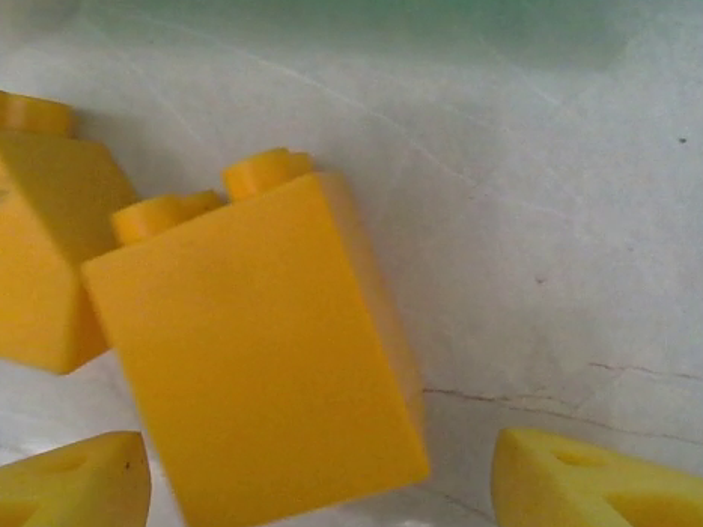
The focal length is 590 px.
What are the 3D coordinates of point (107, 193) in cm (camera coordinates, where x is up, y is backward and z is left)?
(1.1, -9.0, 3.8)

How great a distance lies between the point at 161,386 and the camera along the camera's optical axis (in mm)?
71

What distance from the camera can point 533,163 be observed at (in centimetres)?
9.5

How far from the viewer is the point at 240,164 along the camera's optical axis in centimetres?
7.1

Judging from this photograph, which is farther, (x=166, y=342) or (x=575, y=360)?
(x=575, y=360)

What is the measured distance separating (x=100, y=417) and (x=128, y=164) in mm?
47

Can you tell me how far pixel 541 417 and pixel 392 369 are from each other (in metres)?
0.04

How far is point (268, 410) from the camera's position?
0.07 meters

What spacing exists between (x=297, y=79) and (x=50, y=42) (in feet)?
0.15

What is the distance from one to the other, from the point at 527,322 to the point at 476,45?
4.5cm

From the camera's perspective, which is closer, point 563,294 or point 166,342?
point 166,342

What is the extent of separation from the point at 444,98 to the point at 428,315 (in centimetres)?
3.5

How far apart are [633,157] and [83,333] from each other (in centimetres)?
8.4

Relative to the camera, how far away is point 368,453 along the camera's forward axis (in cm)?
7.0

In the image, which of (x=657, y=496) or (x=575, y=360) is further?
(x=575, y=360)

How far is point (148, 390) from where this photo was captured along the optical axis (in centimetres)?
7.2

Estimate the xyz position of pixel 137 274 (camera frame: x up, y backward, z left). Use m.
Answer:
(-0.001, -0.070, 0.026)

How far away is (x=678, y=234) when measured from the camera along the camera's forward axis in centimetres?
9.4

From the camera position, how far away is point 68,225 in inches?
2.94

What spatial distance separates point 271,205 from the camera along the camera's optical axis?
6.7 cm

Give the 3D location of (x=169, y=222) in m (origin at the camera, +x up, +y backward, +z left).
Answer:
(0.005, -0.073, 0.023)
